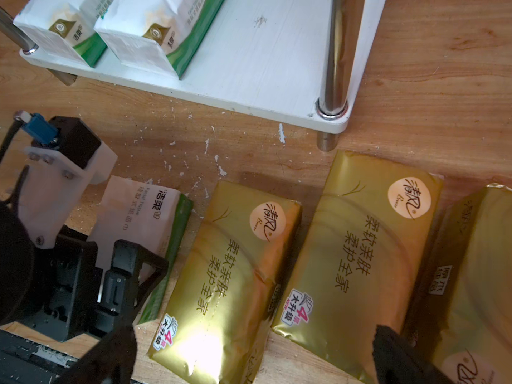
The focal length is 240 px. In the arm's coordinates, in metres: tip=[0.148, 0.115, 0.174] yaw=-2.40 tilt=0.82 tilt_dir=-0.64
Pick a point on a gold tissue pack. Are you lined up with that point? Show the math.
Gold tissue pack: at (506, 323)
Going straight down, the gripper lands at: (282, 319)
Offset right in the image ≈ 0.141 m
Offset up in the image ≈ 0.002 m
Image right, in the arm's axes = (cos(yaw), sin(yaw)) = (cos(-2.40), sin(-2.40)) = (-0.737, -0.675)
Image up, in the arm's axes = (-sin(yaw), cos(yaw)) = (0.675, -0.737)
Move = offset right × image right + offset up × image up = 0.141 × (-0.737, -0.675) + 0.002 × (0.675, -0.737) = (-0.103, -0.097) m
New position = tip + move = (0.148, 0.115) + (-0.103, -0.097) = (0.045, 0.018) m
Length of the move = √((-0.103)² + (-0.097)²) = 0.141 m
Lined up (within 0.02 m)? 0.141 ≥ 0.02, so no
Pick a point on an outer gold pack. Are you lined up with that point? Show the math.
Outer gold pack: at (213, 330)
Going straight down, the gripper lands at: (282, 319)
Offset right in the image ≈ -0.053 m
Offset up in the image ≈ -0.009 m
Image right, in the arm's axes = (cos(yaw), sin(yaw)) = (cos(-2.40), sin(-2.40)) = (-0.737, -0.675)
Image up, in the arm's axes = (-sin(yaw), cos(yaw)) = (0.675, -0.737)
Move = offset right × image right + offset up × image up = -0.053 × (-0.737, -0.675) + (-0.009) × (0.675, -0.737) = (0.033, 0.042) m
New position = tip + move = (0.148, 0.115) + (0.033, 0.042) = (0.181, 0.157) m
Length of the move = √(0.033² + 0.042²) = 0.053 m
Lined up (within 0.02 m)? 0.053 ≥ 0.02, so no
